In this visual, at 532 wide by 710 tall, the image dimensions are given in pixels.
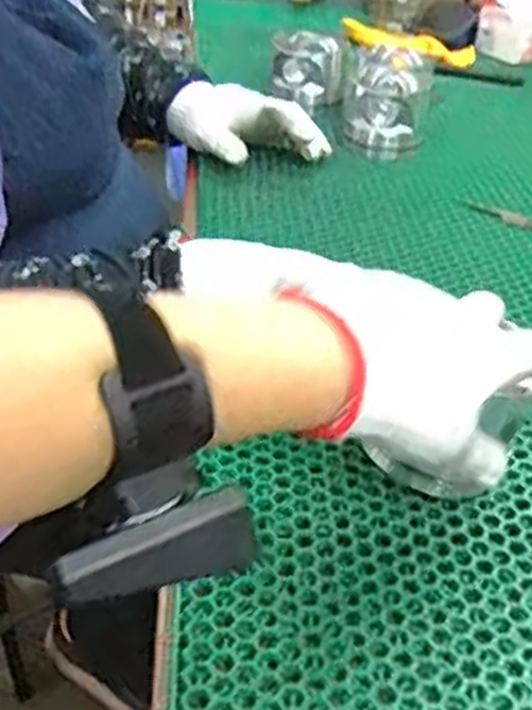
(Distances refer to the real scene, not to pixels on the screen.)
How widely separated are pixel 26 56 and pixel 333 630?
18.55 inches

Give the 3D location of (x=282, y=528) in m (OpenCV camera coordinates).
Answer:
(0.009, 0.093, 0.454)

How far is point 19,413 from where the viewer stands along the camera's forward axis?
251 millimetres

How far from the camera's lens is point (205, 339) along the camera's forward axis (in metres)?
0.291

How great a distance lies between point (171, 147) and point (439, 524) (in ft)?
1.876

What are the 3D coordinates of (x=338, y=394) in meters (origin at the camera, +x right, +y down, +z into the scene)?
(0.027, 0.015, 0.313)

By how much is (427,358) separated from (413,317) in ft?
0.085

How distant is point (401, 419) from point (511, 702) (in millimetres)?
144

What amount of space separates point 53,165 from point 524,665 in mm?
505

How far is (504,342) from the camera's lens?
1.307 feet

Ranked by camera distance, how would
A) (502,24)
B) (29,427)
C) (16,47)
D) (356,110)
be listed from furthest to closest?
(502,24) → (356,110) → (16,47) → (29,427)

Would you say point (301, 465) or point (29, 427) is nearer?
point (29, 427)

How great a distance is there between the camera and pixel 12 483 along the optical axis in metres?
0.261

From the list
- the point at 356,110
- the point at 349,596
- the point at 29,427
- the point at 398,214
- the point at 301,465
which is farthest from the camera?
the point at 356,110

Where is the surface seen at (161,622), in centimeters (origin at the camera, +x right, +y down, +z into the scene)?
(-5.0, 13.0, 41.6)

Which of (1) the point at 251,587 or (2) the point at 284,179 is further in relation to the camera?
(2) the point at 284,179

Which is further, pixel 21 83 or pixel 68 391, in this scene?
pixel 21 83

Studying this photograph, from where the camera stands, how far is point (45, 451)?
0.852ft

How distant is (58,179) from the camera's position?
27.20 inches

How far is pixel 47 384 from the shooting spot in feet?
0.837

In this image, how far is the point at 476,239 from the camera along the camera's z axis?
2.413 ft

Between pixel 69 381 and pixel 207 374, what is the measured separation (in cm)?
4.6

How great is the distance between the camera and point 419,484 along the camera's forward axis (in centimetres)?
48.1
